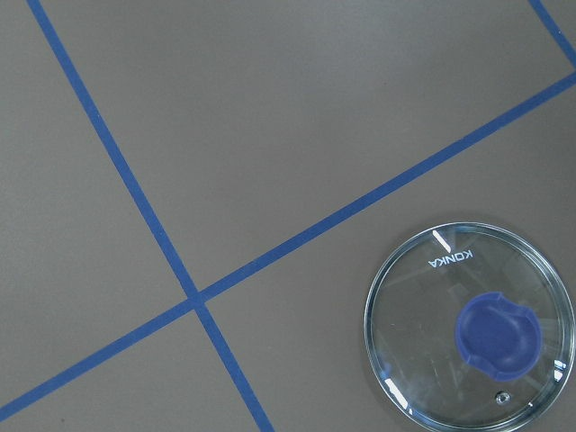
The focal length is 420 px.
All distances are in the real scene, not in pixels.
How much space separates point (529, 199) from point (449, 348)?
149 mm

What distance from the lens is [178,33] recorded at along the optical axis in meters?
0.384

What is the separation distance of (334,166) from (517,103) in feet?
0.581

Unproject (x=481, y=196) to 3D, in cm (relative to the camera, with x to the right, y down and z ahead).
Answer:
(17.0, -1.9, 36.7)

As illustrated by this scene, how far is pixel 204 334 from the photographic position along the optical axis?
351 mm

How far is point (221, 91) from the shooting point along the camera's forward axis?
377 mm

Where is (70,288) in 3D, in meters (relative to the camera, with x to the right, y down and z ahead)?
(-0.185, 0.060, 0.355)

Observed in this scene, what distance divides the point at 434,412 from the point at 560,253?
0.573 ft

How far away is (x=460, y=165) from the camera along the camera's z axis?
0.370 m

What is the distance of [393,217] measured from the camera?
0.364 metres

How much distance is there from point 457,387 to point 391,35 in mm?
315

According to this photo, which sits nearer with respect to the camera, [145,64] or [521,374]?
[521,374]

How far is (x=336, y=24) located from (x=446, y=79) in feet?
0.371

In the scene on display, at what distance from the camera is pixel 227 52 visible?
38.2 centimetres

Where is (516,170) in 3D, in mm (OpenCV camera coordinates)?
(202, -42, 369)

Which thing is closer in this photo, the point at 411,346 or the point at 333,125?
the point at 411,346

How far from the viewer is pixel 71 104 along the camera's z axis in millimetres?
375

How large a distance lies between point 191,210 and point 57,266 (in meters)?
0.124

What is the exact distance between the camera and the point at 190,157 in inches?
14.55

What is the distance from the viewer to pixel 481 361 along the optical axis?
1.145ft
